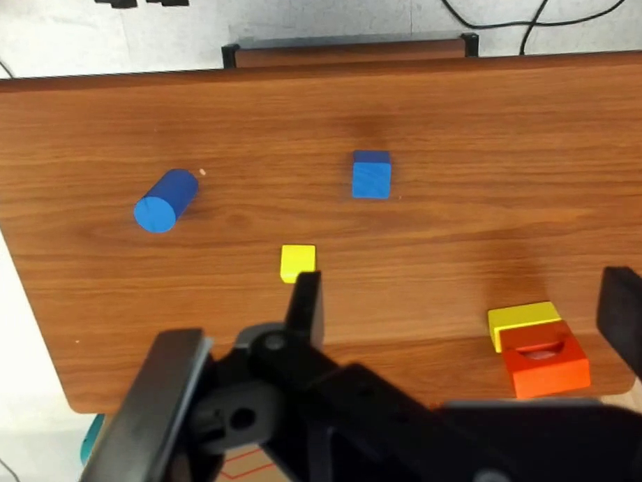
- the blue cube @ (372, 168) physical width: 2.9 cm
